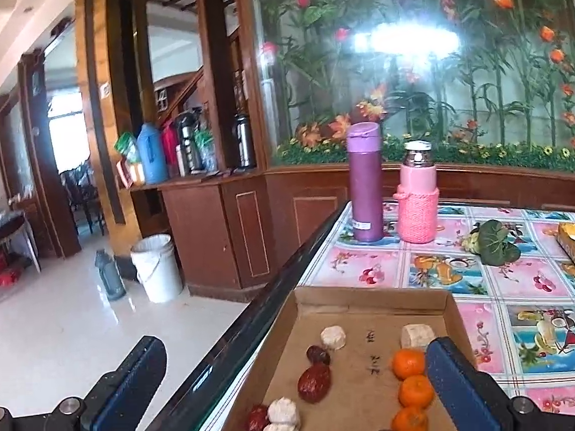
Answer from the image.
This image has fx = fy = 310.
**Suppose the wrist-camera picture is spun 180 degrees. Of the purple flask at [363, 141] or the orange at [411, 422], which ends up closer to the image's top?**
The orange

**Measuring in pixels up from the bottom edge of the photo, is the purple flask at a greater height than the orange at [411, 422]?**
Yes

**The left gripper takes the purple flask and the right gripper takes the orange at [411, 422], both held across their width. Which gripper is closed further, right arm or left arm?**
Right arm

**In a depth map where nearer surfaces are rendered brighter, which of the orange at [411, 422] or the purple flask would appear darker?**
The purple flask

